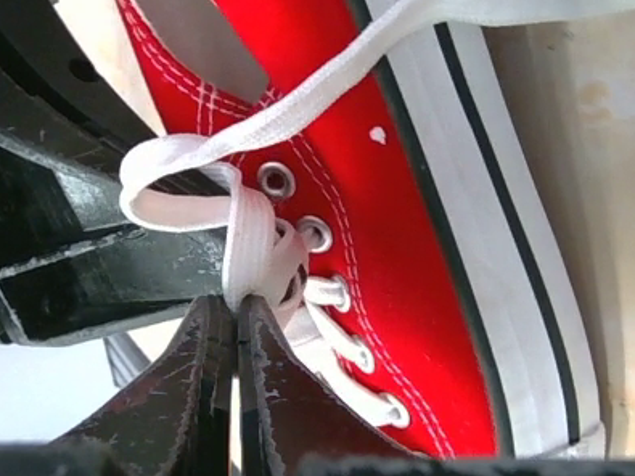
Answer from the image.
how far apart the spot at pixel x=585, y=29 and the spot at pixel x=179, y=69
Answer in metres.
around 0.088 m
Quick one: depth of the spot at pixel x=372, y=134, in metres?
around 0.132 m
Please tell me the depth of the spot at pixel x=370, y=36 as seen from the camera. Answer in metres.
around 0.125 m
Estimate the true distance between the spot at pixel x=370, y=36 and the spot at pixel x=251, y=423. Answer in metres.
around 0.074 m
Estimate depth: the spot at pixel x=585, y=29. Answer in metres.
around 0.141 m
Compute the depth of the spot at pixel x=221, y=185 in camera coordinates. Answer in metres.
around 0.148 m
